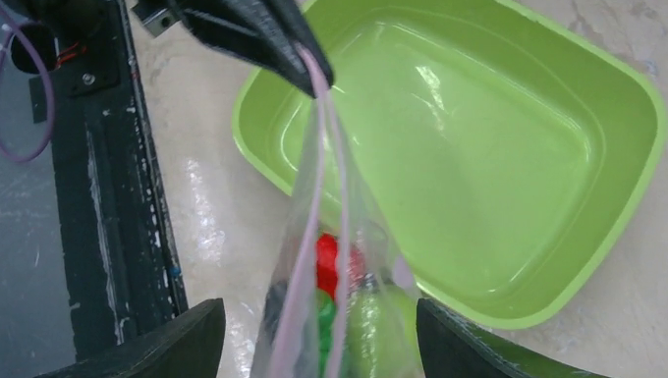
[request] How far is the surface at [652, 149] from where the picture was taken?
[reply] Approx. 0.371 m.
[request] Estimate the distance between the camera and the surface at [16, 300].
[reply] Approx. 0.459 m.
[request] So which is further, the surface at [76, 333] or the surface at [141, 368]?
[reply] The surface at [76, 333].
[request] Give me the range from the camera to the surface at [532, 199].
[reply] Approx. 0.446 m.
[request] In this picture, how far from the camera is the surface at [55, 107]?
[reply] Approx. 0.524 m.
